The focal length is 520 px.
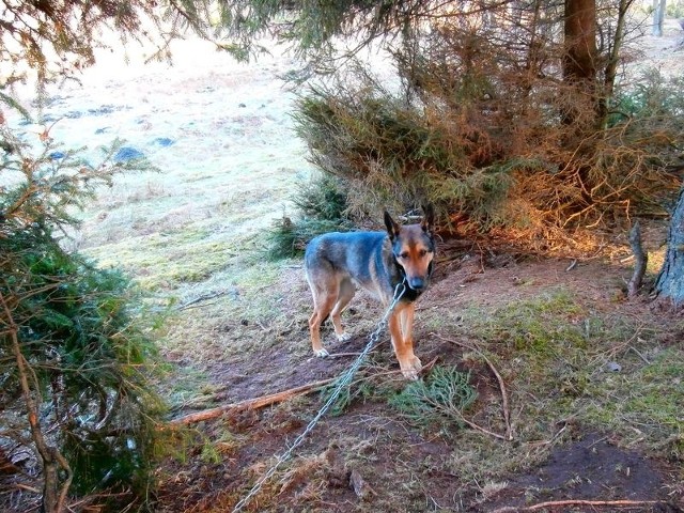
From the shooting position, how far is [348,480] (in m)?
3.33

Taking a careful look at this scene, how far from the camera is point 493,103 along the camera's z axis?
6.37 metres

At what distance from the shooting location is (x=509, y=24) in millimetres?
6473

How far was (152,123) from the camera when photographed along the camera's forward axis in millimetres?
23594

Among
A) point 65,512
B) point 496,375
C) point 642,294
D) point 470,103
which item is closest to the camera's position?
point 65,512

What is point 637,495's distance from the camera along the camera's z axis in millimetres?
2830

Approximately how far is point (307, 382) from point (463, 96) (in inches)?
154

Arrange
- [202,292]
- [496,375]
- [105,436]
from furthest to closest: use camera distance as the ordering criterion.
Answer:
[202,292] → [496,375] → [105,436]

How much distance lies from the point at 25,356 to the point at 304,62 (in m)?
5.64

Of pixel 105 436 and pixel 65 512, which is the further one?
pixel 105 436

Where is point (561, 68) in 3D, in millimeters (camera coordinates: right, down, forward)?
(2828, -2415, 6645)

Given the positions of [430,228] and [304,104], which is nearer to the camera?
[430,228]

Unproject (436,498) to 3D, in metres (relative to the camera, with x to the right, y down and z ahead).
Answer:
(0.57, 1.45, 3.10)

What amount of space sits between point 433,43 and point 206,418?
16.9 ft

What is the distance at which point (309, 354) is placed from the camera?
18.2 feet

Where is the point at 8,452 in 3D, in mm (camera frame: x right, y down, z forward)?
(-2237, 1314, 3457)

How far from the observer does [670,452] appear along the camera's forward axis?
3.06m

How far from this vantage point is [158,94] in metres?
27.7

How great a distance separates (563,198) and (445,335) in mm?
3213

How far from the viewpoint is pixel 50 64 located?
4469 mm

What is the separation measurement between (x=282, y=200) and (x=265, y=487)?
11.5 m

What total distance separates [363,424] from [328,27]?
5.06 m
